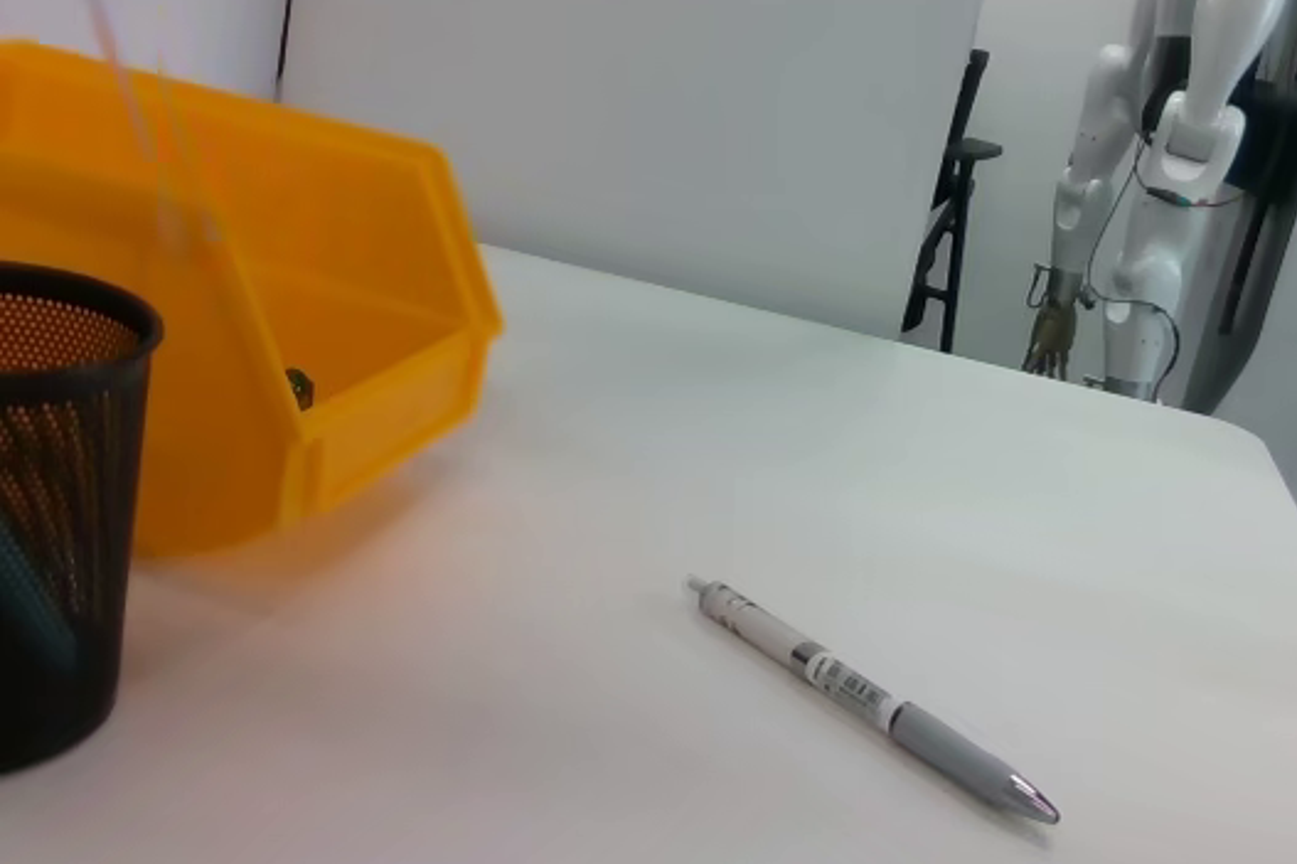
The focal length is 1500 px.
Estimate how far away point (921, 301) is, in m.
2.722
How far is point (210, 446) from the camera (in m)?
0.448
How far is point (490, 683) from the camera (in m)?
0.441
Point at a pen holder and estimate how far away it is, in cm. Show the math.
Position in the image: (79, 340)
Edge pixels: (81, 276), (81, 739)
Span in the image = 739 - 276 = 463 px
Real span ≈ 11.8 cm
Depth = focal length * real span / span in the image = 1500 * 11.8 / 463 = 38.2 cm
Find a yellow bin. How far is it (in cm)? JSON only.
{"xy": [291, 237], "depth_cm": 56.8}
